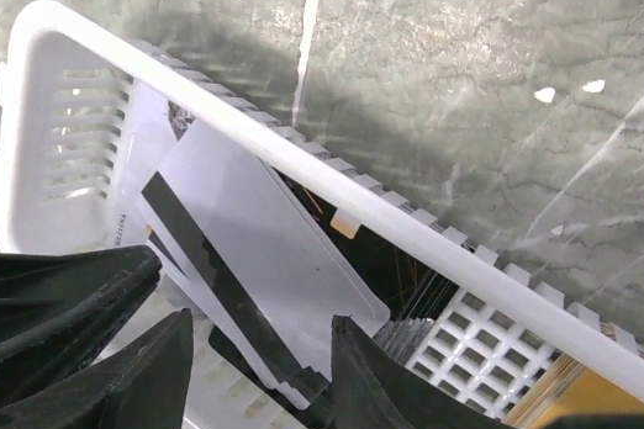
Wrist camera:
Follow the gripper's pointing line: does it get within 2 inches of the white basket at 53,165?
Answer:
No
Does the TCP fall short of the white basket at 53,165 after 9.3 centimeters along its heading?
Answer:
No
